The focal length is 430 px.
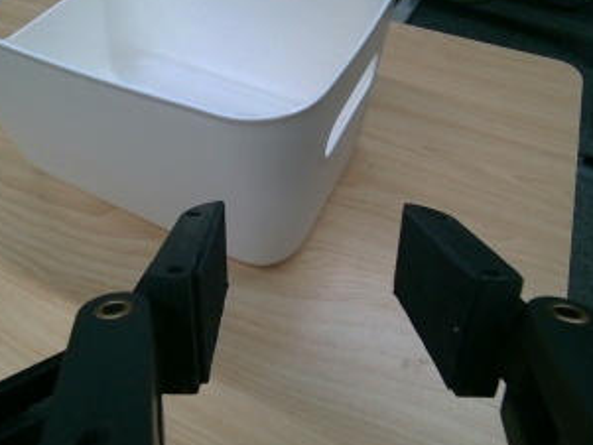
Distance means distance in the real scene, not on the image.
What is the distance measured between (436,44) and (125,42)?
30.9cm

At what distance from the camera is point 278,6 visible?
0.323 m

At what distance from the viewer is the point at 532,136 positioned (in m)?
0.378

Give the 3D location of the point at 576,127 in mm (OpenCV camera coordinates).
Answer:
(246, -84, 386)

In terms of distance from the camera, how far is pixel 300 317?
0.281 m

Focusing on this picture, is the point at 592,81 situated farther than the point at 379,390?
Yes

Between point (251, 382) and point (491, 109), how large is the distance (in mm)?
317

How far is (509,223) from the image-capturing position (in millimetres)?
328

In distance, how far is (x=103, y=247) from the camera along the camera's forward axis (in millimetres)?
306

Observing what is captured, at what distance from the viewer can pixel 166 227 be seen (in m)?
0.304

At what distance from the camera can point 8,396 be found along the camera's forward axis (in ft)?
0.199

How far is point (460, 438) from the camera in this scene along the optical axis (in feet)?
0.807

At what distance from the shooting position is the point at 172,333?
0.247ft

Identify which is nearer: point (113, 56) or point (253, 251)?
point (253, 251)

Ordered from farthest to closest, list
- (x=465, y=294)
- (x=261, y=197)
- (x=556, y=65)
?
1. (x=556, y=65)
2. (x=261, y=197)
3. (x=465, y=294)

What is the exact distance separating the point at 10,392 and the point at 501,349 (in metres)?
0.080

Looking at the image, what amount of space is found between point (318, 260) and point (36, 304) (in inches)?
7.65

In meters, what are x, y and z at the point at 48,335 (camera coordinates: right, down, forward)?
(-0.161, 0.073, 0.269)

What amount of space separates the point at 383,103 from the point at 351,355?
235 mm

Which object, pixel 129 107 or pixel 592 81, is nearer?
pixel 129 107

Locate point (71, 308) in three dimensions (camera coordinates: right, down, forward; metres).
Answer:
(-0.151, 0.058, 0.280)

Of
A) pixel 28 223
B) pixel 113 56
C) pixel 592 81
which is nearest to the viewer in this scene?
pixel 28 223

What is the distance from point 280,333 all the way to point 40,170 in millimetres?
242
